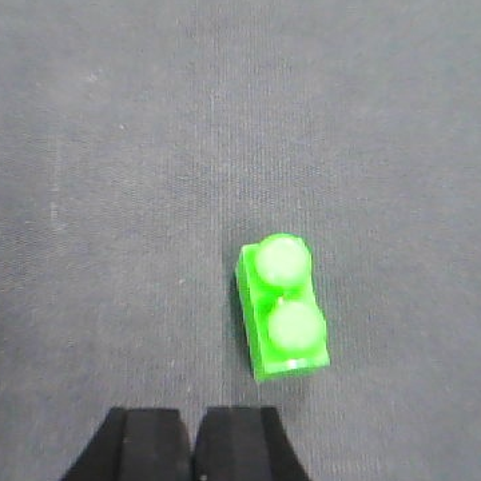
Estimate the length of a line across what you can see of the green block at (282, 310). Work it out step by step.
True size: about 6.4 cm
Edge pixels: (269, 236), (294, 373)
Size in pixels = sqrt((294 - 269)^2 + (373 - 236)^2) = 139 px
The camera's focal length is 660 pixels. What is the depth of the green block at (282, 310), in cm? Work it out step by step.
Distance from the camera = focal length * true size / size in pixels = 660 * 6.4 / 139 = 30.4 cm
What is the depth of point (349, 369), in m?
0.342
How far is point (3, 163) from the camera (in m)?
0.367
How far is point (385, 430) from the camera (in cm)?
33.3
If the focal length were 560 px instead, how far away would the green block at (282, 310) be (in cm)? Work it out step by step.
Distance from the camera = focal length * true size / size in pixels = 560 * 6.4 / 139 = 25.8 cm
